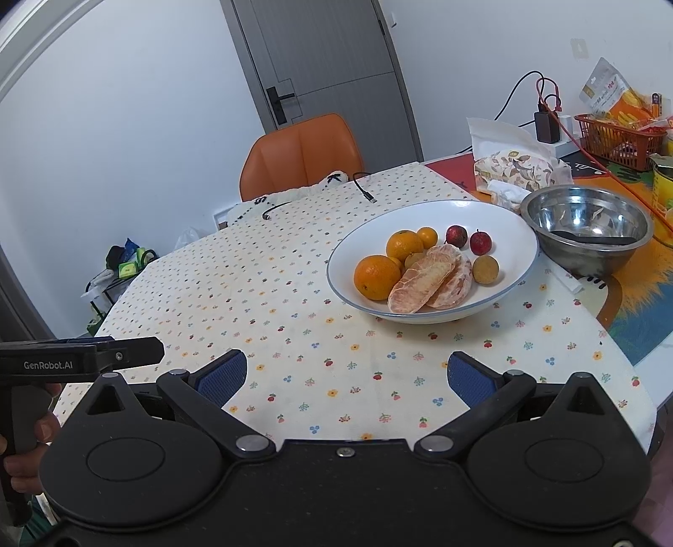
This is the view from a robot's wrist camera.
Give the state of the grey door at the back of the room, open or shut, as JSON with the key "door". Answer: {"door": "shut"}
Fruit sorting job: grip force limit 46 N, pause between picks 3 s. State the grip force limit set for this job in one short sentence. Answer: The grip force limit is 46 N.
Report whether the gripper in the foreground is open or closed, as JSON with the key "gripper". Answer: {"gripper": "open"}
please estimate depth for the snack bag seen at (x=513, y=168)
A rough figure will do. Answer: 37 centimeters
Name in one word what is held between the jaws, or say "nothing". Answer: Nothing
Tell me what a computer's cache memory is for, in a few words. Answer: Fast access to frequently used data
